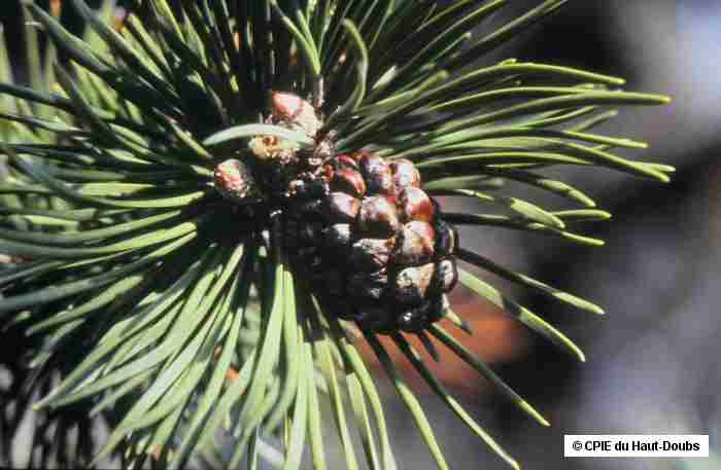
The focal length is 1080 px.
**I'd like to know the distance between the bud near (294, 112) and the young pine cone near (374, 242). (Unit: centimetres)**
2.6 cm

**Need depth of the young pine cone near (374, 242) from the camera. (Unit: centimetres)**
17.0 cm

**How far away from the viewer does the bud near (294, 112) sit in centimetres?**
17.6 cm

